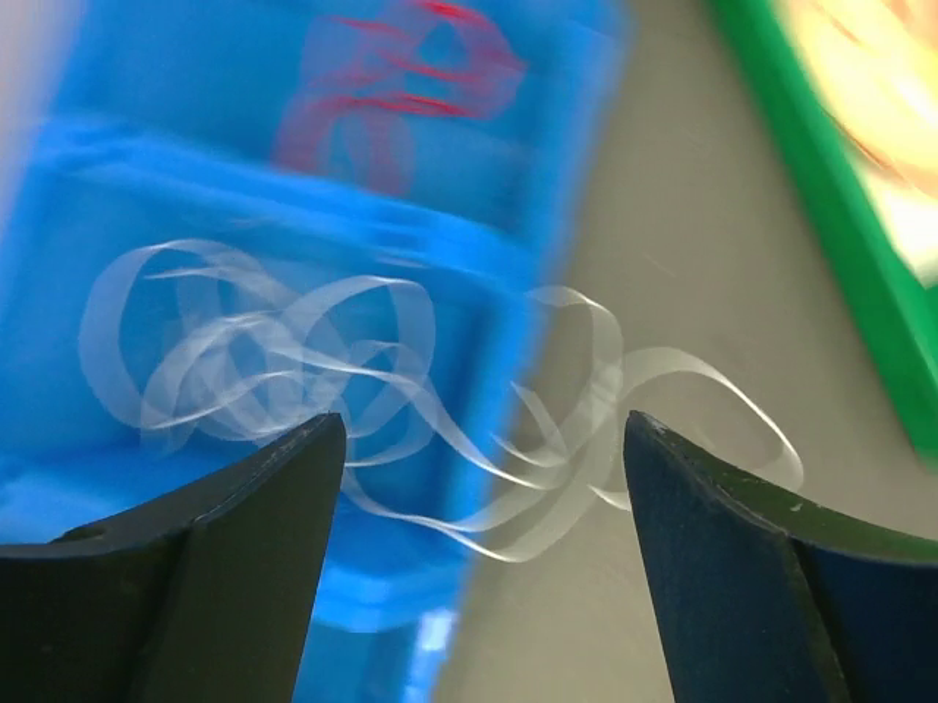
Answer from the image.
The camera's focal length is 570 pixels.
(1) Compute the lateral displacement of the blue bin seen at (151, 154) from the center of the fingertips. Use a full sentence.
Solution: With respect to the gripper tips, the lateral displacement of the blue bin seen at (151, 154) is 14 centimeters to the left.
(2) How should I move, left or right, to get my gripper in line with the green tray seen at (894, 308)? Use a full sentence.
Solution: Horizontally, the green tray seen at (894, 308) is offset from the gripper to the right.
(3) Is the gripper going to be short of the blue bin seen at (151, 154) even after moving 30 centimeters in the direction it points? Write 1 for yes and 0 for no.
Solution: 0
